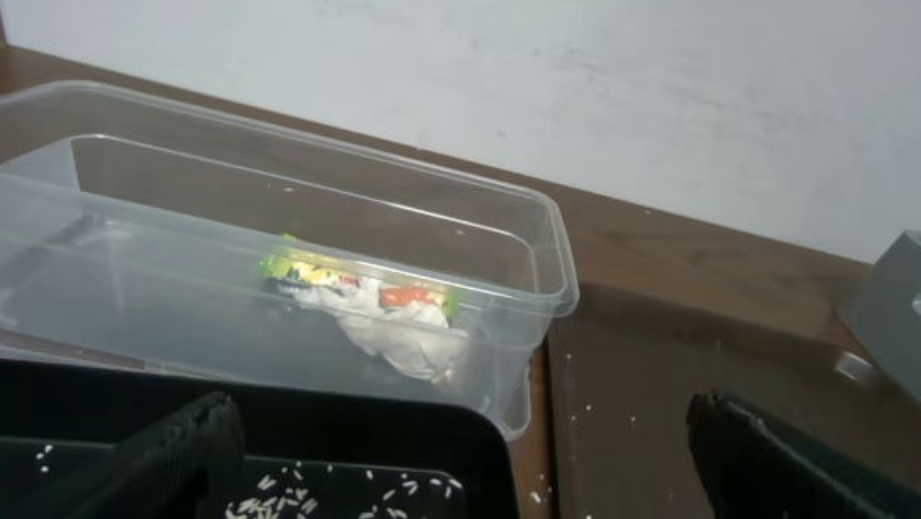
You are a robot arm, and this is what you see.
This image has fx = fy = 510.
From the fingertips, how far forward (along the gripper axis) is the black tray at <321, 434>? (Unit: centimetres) About 10.7 centimetres, forward only.
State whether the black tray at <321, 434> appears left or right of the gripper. Left, no doubt.
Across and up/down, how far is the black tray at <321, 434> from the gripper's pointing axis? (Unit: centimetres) Shift 6.7 centimetres to the left and 12.1 centimetres down.
